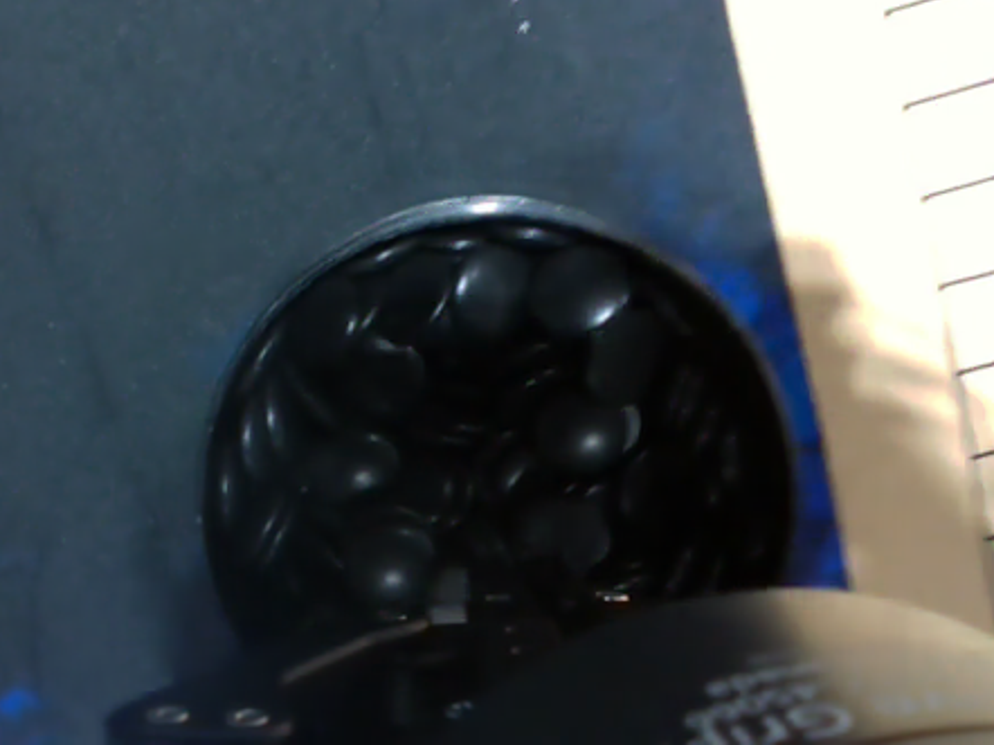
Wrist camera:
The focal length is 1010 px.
How far into the scene is the black stone at column 583, row 275, counting from the camera? Report lengths in inches. No need to be exact. Digits only.
9
Is the black stone at column 583, row 275 small enough across to fit a 2.1 inches opening? Answer yes or no.
yes
